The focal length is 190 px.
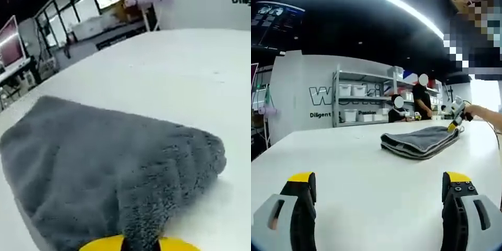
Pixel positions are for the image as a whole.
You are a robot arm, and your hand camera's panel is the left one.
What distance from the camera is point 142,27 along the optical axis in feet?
8.094

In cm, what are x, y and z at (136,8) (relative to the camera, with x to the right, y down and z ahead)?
(14.3, -178.4, 244.1)

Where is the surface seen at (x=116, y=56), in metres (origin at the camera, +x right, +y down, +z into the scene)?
(-0.036, -0.271, 0.699)

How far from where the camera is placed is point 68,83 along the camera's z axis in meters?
0.588

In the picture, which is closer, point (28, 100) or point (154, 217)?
point (154, 217)

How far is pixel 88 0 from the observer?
4072 millimetres

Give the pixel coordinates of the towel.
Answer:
(108, 168)

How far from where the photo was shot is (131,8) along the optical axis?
2458 millimetres

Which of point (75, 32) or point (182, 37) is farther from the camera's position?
point (75, 32)

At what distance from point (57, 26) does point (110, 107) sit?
6587 mm

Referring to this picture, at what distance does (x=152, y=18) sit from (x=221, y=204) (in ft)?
9.429

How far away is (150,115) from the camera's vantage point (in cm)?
27.5

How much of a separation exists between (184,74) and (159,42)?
1.421 ft

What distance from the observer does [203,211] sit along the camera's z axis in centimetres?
13.3

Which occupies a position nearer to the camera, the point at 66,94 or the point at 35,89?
the point at 66,94

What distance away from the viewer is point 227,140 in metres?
0.188

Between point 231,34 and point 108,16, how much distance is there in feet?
7.432

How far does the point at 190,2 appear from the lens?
2.096 meters
